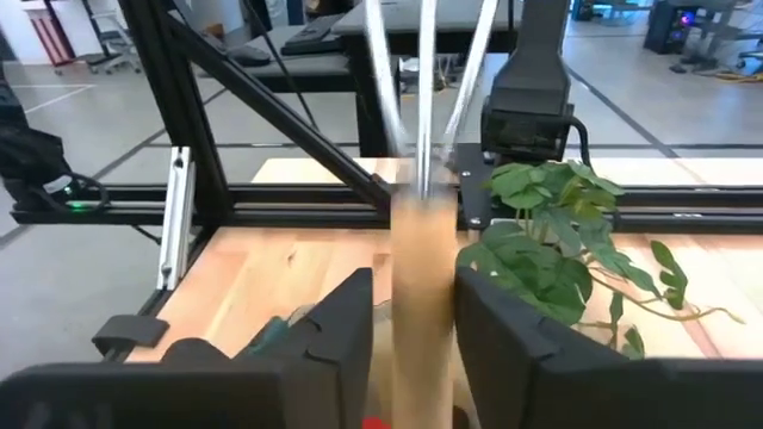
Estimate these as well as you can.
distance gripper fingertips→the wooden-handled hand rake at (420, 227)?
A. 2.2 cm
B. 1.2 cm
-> A
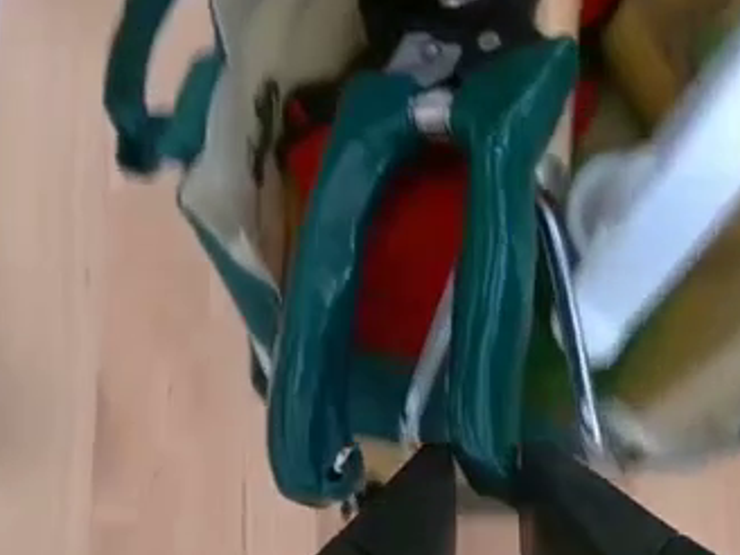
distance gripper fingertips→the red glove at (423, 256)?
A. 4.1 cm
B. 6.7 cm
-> A
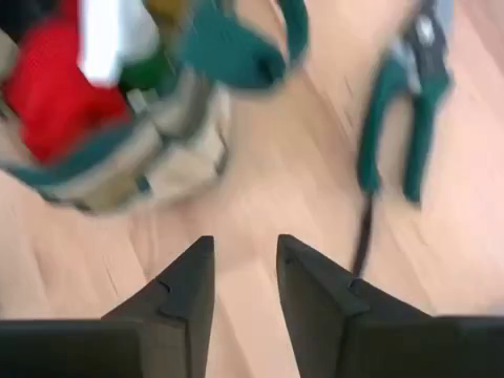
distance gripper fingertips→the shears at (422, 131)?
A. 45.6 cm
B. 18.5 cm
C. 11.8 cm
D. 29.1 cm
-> B
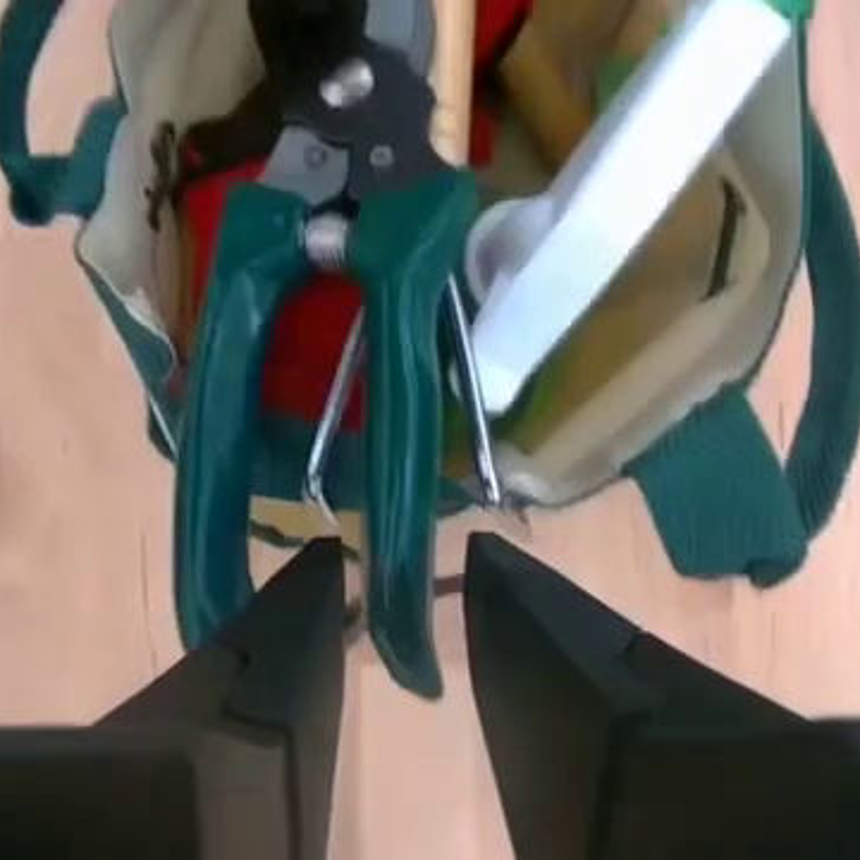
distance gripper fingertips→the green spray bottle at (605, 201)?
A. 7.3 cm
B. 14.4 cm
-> A
